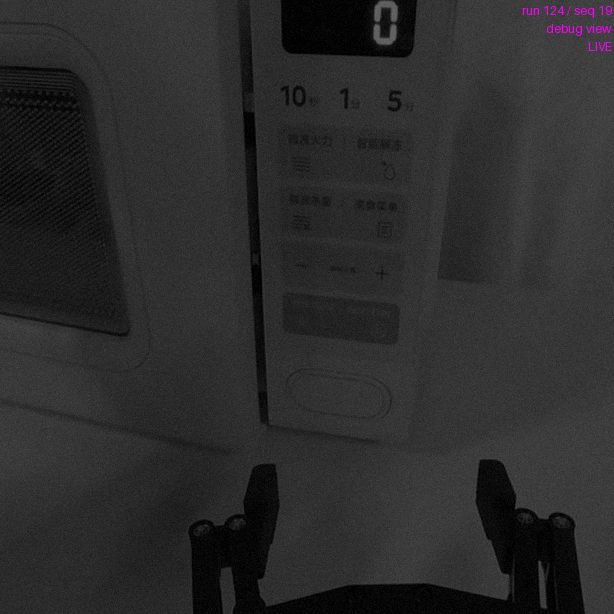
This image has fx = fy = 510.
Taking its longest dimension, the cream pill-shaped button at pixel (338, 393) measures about six centimetres.
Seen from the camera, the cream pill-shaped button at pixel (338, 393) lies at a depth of twenty-seven centimetres.
